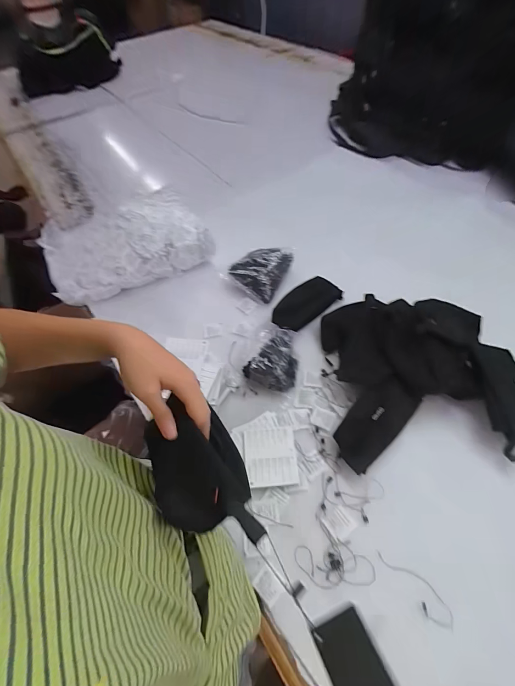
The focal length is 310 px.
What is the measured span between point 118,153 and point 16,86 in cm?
70.3

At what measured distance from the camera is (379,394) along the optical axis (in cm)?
58.4

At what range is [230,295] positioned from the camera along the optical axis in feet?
2.659

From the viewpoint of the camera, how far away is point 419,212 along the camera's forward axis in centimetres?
123.7

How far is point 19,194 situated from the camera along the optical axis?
172.4 cm

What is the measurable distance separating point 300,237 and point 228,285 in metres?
1.305

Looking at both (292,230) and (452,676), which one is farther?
(292,230)

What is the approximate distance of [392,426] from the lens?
0.548 m

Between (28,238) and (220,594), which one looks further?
(28,238)

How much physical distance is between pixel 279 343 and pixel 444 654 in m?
0.505

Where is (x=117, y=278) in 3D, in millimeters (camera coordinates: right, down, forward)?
(-357, -164, 781)

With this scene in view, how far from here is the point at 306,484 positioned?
1.747ft

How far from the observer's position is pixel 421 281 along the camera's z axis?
55.69 inches

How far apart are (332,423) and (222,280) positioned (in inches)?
17.93

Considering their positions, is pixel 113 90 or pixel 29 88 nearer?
pixel 113 90

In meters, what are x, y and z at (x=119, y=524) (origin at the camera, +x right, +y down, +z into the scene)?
(-0.119, 0.157, 0.265)

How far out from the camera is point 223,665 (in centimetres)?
34.9

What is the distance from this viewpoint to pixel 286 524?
502 mm

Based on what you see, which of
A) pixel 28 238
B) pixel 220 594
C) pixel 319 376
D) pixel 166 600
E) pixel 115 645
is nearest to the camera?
pixel 115 645

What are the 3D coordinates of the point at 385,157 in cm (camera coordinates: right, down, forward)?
(45.6, -66.2, 109.7)

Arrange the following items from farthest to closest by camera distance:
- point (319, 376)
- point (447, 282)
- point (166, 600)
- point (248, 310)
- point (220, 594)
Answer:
point (447, 282) → point (248, 310) → point (319, 376) → point (220, 594) → point (166, 600)

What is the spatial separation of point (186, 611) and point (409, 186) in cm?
137.9

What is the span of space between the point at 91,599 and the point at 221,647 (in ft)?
0.776
